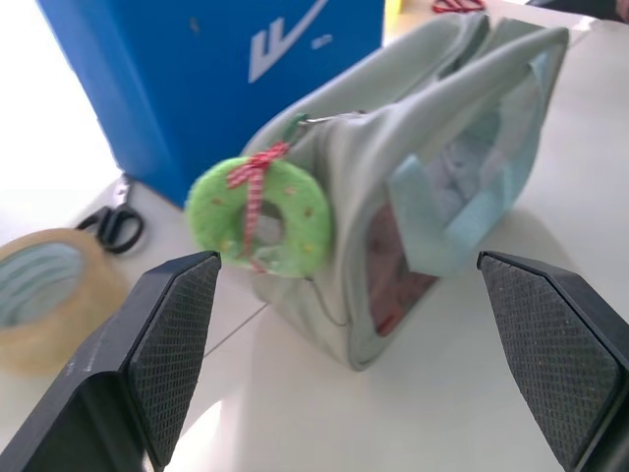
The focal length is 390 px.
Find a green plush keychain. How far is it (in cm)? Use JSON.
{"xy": [234, 189], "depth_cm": 18.0}
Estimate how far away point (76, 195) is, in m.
0.406
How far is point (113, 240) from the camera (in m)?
0.358
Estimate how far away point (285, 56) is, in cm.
35.7
